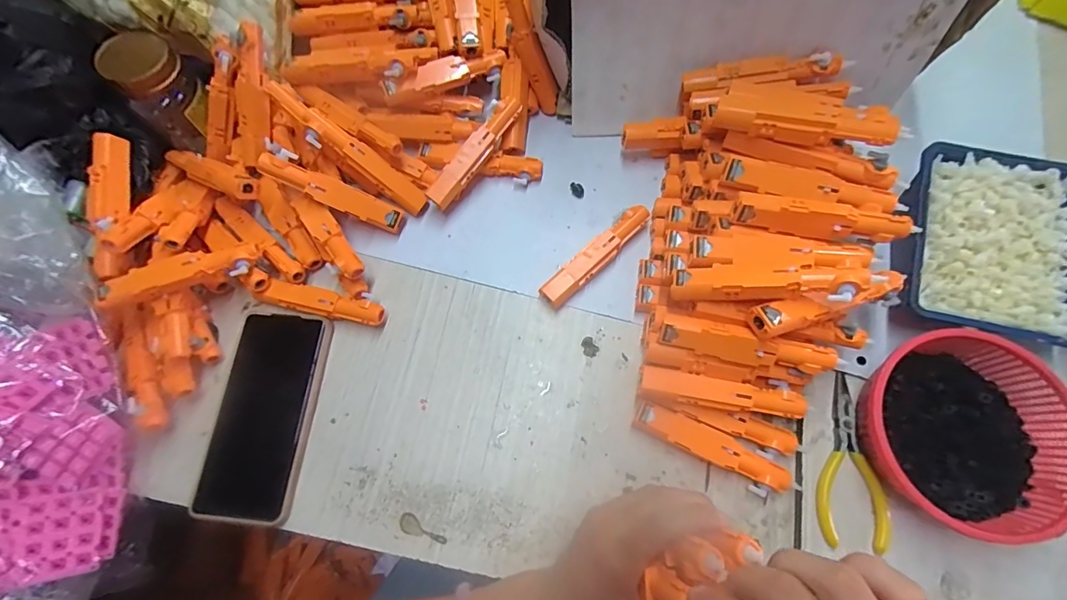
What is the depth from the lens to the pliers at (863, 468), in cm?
33.6
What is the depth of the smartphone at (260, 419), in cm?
36.7
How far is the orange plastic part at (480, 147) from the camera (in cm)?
41.5
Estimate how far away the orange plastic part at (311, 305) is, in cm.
39.3
